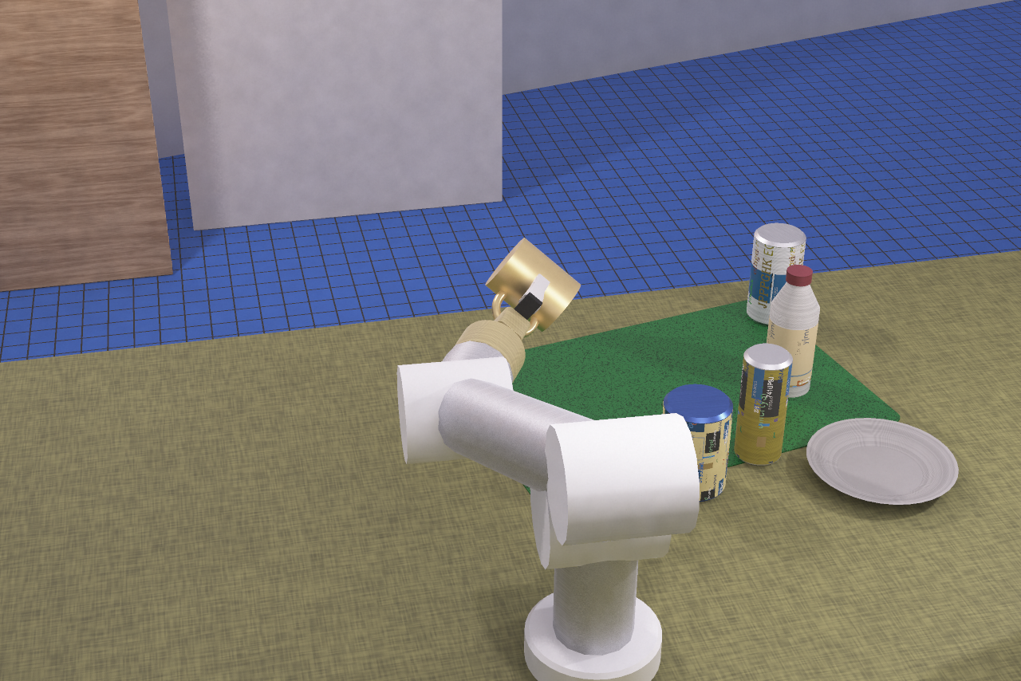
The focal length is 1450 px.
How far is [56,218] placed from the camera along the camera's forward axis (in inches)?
125.42

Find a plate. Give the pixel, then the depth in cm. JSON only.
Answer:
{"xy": [882, 461], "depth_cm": 162.8}

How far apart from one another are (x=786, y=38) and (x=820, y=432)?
328.7 cm

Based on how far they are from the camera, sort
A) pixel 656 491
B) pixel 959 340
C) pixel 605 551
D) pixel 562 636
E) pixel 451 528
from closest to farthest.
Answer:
pixel 656 491 → pixel 605 551 → pixel 562 636 → pixel 451 528 → pixel 959 340

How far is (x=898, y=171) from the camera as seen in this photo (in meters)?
3.838

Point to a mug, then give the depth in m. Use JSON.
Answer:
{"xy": [522, 277], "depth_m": 1.602}

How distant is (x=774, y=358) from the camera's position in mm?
1568

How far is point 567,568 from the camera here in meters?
1.279

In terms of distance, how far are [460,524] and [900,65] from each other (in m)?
3.420

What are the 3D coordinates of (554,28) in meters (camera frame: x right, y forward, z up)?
(0.131, 4.277, 0.924)

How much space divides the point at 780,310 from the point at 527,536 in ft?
1.392

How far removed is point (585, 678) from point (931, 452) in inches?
21.82

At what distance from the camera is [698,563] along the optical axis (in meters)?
1.482

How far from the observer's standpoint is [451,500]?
1.571 m

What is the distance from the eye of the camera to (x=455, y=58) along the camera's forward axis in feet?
11.284

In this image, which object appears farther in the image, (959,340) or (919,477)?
(959,340)

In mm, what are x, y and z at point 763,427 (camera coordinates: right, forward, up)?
(279, 1594, -96)

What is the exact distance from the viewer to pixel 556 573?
4.283 feet

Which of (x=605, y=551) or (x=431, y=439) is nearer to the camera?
(x=605, y=551)
